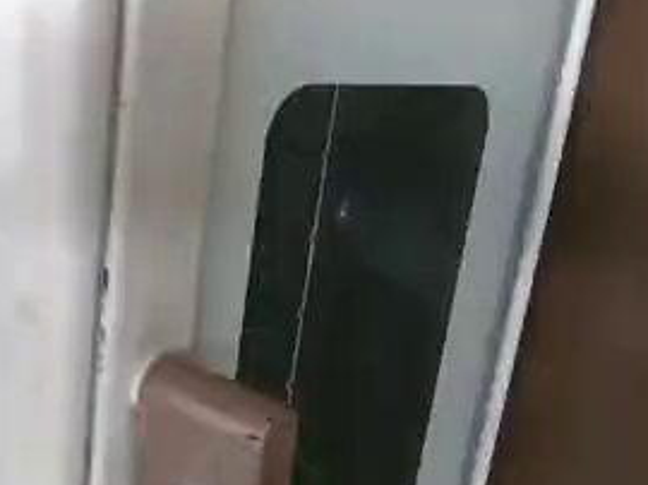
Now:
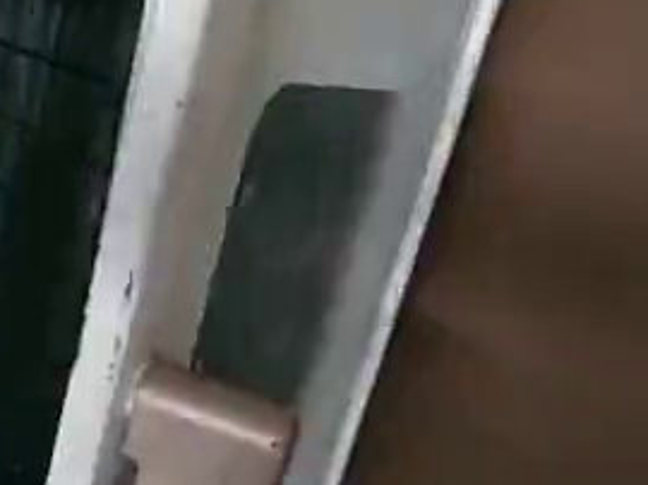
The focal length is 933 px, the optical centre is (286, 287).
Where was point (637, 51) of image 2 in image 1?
out of view
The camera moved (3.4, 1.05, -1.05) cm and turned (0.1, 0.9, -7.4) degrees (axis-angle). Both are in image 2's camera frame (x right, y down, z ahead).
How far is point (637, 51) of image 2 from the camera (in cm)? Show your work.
Match in image 1: out of view, so can't triangulate
Depth ~ 26.9 cm
